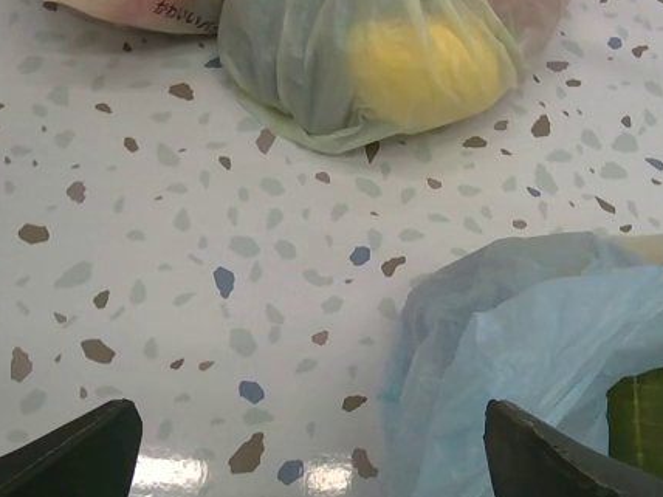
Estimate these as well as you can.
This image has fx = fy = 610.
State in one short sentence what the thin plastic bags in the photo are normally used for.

They are normally used for holding and carrying items such as groceries.

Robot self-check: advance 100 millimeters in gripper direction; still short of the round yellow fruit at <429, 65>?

yes

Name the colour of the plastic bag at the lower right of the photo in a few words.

Light blue

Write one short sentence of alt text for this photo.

Two dark gripper fingers reach over a speckled white surface with thin plastic bags holding items around its edges.

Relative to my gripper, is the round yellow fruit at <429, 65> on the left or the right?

right

